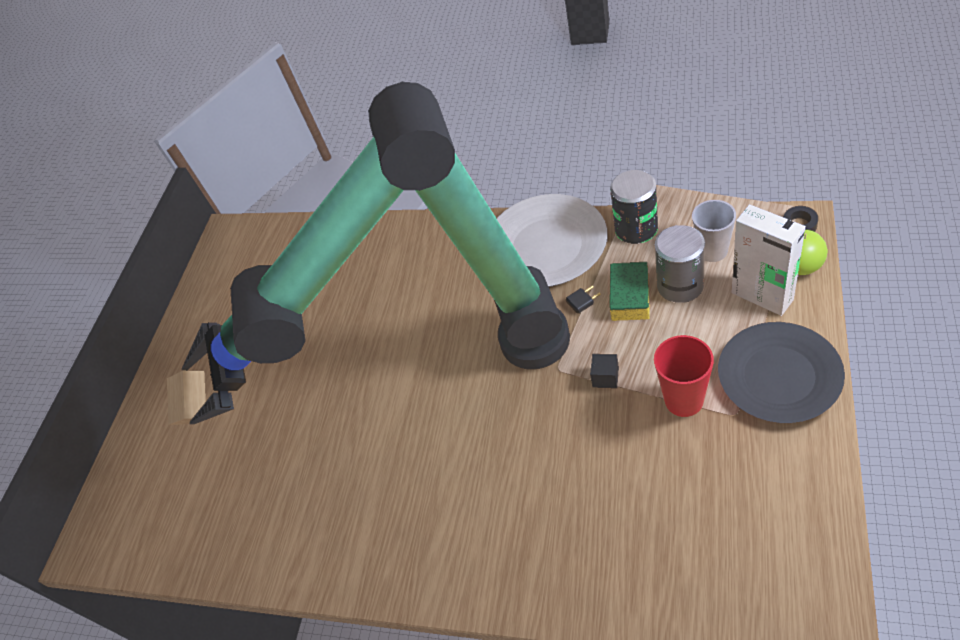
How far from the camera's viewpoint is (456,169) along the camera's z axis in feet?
3.24

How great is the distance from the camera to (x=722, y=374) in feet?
3.93

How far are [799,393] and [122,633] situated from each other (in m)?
1.21

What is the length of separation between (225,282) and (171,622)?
2.174 feet

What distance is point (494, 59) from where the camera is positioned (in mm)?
3314

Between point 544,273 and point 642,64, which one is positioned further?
point 642,64

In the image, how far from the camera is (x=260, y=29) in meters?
3.82

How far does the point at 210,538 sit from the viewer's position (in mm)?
1235

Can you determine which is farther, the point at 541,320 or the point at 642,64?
the point at 642,64

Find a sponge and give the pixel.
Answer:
(629, 291)

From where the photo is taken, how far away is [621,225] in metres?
1.37

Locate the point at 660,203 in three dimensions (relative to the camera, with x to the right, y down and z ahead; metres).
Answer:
(0.318, -0.205, 1.441)

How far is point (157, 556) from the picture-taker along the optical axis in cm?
123.5

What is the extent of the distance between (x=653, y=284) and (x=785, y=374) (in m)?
0.26

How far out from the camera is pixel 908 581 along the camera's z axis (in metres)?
1.85

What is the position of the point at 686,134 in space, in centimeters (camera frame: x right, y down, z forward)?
(71.6, -64.3, 283.5)

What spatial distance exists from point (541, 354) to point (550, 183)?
1661mm
